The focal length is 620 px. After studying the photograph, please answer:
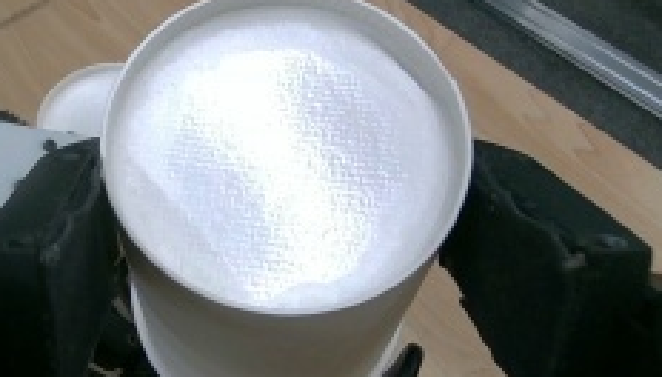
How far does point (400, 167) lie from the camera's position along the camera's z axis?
0.094m

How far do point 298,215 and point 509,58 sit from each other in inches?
54.82

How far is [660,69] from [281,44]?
1.489 metres

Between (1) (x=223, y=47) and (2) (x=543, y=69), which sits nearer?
(1) (x=223, y=47)

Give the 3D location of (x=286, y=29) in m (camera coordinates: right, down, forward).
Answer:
(-0.008, -0.027, 0.104)

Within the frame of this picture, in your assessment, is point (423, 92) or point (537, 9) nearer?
point (423, 92)

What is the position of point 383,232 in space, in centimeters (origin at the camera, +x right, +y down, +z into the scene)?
(0.7, 0.6, 9.0)

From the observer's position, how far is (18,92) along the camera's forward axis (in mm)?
438

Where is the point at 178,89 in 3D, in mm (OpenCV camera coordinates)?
(-24, -16, 95)

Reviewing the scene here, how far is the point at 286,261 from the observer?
0.285 ft

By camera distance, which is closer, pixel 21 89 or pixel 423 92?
pixel 423 92

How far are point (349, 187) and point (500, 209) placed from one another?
0.021 meters

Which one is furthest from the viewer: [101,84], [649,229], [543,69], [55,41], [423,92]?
[543,69]

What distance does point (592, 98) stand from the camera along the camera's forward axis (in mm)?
1357

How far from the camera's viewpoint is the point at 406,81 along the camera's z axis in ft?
0.328

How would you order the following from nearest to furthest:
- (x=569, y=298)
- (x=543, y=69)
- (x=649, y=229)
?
(x=569, y=298) → (x=649, y=229) → (x=543, y=69)

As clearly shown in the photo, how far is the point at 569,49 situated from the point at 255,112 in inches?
56.53

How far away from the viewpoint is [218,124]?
94 millimetres

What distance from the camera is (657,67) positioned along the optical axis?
140.7 cm

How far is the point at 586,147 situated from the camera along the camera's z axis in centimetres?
44.4

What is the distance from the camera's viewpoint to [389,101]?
0.098 meters

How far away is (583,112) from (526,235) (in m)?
1.351

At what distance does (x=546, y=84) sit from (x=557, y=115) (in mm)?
969
